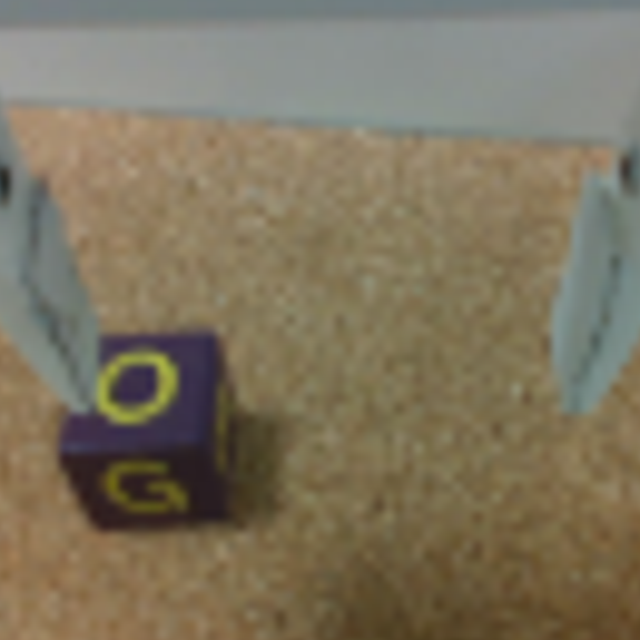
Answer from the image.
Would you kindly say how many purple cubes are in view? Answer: Just one cube
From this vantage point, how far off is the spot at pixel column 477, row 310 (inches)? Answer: 12
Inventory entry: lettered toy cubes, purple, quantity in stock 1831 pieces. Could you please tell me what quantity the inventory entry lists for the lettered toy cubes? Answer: The inventory entry lists 1831 pieces.
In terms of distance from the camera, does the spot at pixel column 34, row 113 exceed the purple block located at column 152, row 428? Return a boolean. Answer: true
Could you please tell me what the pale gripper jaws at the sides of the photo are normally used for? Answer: They are normally used for grasping and holding objects.
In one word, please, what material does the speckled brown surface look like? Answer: Cork
